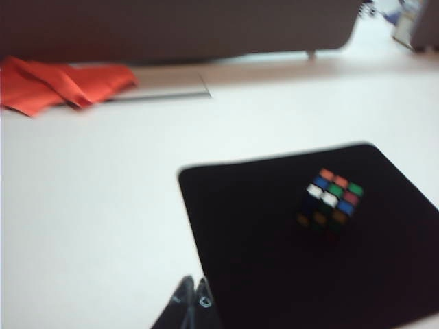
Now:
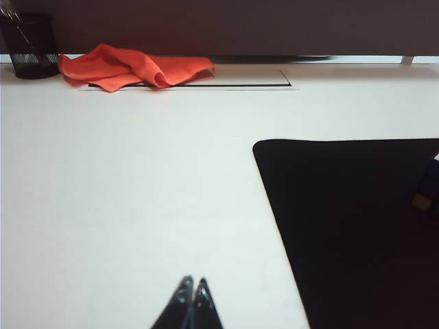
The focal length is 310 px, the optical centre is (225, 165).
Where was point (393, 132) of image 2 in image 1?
[291, 143]
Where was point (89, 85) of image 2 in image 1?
[7, 108]
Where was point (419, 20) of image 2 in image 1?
[319, 23]
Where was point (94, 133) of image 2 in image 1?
[23, 172]
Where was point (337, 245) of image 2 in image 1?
[241, 262]
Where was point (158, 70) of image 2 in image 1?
[78, 90]
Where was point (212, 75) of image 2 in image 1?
[135, 85]
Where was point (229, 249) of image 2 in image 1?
[160, 279]
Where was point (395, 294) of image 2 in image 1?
[278, 297]
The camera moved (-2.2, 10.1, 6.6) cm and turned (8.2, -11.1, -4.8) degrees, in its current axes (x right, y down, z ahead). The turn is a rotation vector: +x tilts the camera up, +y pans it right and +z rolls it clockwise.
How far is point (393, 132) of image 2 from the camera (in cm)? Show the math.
Match in image 1: (291, 143)
Lens distortion: small
Without the rotation = (291, 143) rotated by (-8.2, 11.1, 4.8) degrees = (357, 196)
Parallax in y = 196 - 132 = 64 px
Pixels from centre = 196 - 165 = 31 px
Depth = (focal length * move down - pixels from centre * move ahead) / parallax = (310 * 10.1 - 31 * 6.6) / 64 = (3131 - 204.6) / 64 = 2926.4 / 64 = 45.7 cm
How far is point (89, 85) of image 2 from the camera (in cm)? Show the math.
Match in image 1: (7, 108)
Lens distortion: small
Without the rotation = (7, 108) rotated by (-8.2, 11.1, 4.8) degrees = (93, 143)
Parallax in y = 143 - 85 = 58 px
Pixels from centre = 143 - 165 = -22 px
Depth = (focal length * move down - pixels from centre * move ahead) / parallax = (310 * 10.1 - (-22) * 6.6) / 58 = (3131 - (-145.2)) / 58 = 3276.2 / 58 = 56.5 cm
